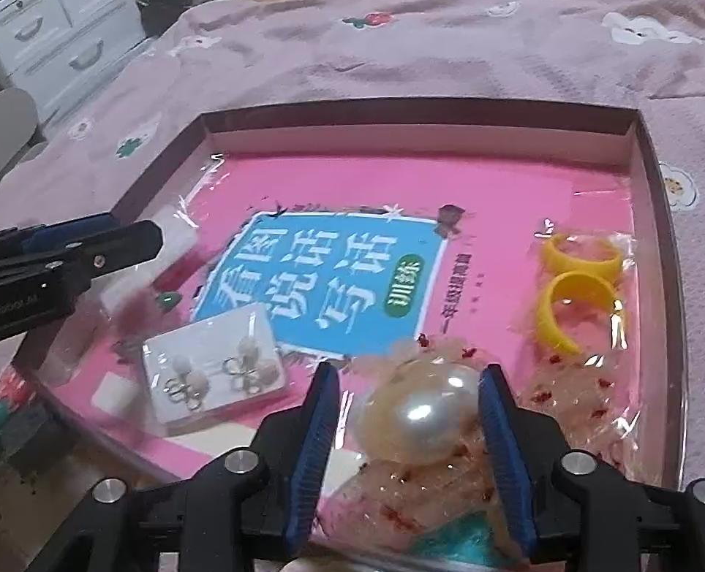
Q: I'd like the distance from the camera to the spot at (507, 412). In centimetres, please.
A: It's about 9.5 centimetres away.
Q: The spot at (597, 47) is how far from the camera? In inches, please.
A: About 11.2 inches from the camera.
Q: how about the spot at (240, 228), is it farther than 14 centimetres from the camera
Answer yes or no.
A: Yes.
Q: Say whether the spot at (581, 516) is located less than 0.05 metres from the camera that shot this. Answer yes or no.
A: No.
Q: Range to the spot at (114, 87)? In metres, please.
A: Somewhere near 0.532 metres.
